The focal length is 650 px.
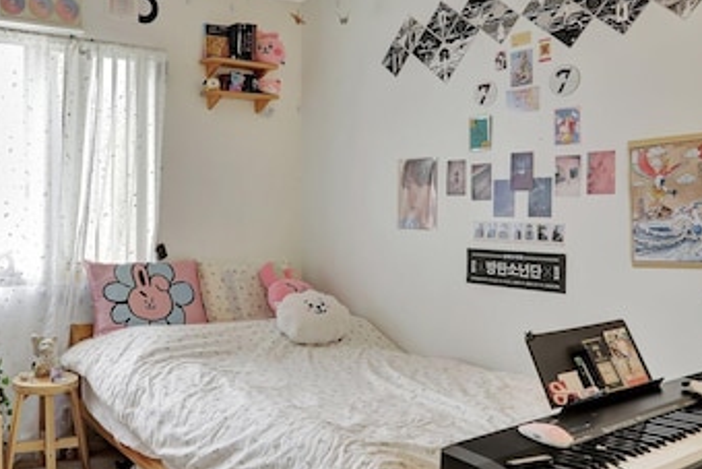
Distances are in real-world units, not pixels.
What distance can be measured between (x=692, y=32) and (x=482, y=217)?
1.03m

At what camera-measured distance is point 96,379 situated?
2774 millimetres

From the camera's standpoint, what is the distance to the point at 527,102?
2868mm

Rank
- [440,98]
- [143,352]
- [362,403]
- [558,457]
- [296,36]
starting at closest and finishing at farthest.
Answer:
[558,457], [362,403], [143,352], [440,98], [296,36]

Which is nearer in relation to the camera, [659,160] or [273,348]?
[659,160]

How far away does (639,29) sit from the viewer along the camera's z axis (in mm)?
2555

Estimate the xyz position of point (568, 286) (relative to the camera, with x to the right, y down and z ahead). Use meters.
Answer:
(0.83, 0.20, 2.75)

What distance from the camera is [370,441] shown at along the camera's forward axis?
183 cm

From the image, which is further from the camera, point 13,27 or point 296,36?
point 296,36

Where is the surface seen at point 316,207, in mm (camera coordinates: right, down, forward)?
(-222, -163, 3928)

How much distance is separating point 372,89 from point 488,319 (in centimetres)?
135

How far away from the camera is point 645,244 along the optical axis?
8.34 ft

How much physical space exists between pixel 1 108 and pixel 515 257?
8.06 feet

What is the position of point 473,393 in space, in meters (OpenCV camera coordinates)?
(0.43, 0.58, 2.49)

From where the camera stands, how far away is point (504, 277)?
9.67 feet

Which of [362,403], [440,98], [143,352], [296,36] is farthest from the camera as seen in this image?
[296,36]

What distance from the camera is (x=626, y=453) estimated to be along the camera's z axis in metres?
1.57

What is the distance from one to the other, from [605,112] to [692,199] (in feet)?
1.45

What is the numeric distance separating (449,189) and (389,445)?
1.59m

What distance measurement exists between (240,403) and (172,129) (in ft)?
6.04

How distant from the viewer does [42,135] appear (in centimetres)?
298

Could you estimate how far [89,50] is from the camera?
3.09 meters
